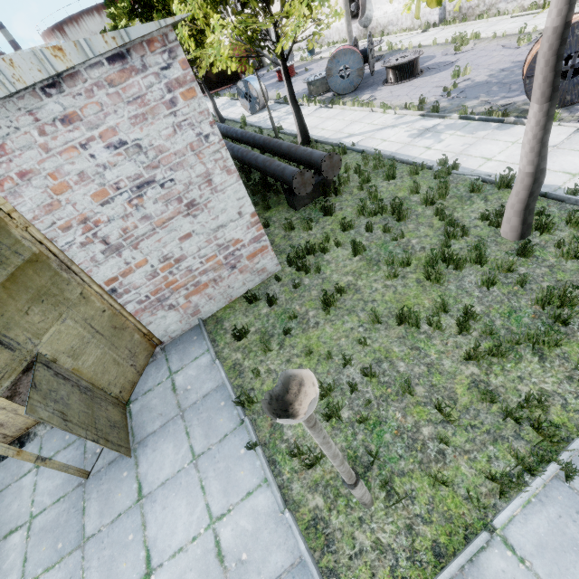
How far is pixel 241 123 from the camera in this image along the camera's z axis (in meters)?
18.5

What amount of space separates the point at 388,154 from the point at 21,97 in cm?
964

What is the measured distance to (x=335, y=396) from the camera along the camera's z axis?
4.88 meters

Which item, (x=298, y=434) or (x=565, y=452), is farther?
(x=298, y=434)

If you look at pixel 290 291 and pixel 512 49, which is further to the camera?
pixel 512 49

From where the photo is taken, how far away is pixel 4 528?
5.10 metres

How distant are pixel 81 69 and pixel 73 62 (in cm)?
26

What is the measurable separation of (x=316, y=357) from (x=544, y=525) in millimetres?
3505

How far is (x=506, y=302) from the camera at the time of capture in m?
5.07

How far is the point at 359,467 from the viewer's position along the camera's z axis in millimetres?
4082

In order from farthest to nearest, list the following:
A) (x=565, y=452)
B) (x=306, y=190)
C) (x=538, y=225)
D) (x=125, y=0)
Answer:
(x=125, y=0)
(x=306, y=190)
(x=538, y=225)
(x=565, y=452)

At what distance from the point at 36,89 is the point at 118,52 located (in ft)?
3.98

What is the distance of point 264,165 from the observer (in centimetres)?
970

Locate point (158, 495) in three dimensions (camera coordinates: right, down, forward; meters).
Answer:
(-2.11, 3.32, 4.68)

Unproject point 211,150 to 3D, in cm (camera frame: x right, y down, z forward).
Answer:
(-145, -258, 538)

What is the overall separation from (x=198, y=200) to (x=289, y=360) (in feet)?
11.9

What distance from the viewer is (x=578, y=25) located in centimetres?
744

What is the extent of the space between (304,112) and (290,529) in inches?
727

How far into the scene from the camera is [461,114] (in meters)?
10.2

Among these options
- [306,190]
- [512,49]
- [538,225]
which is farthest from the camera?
[512,49]

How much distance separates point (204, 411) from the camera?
546cm

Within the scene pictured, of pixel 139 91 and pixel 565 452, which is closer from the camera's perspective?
pixel 565 452

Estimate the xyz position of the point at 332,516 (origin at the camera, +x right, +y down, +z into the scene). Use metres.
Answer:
(0.57, 2.98, 3.81)
